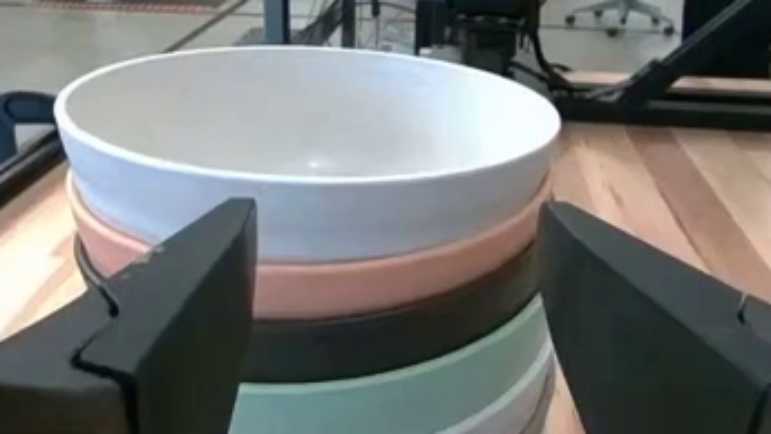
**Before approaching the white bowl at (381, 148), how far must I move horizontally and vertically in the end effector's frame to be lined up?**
It's 4 millimeters right and 57 millimeters down.

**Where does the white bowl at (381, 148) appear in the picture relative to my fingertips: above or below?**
In the picture, the white bowl at (381, 148) is above the fingertips.

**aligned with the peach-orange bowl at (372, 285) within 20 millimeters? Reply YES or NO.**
NO.

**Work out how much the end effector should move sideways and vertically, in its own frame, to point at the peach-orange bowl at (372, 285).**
You'd move 4 millimeters left and 40 millimeters down.

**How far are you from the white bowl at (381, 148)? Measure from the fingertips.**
About 180 millimeters straight-line.

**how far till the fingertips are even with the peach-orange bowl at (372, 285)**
Around 48 millimeters forward.

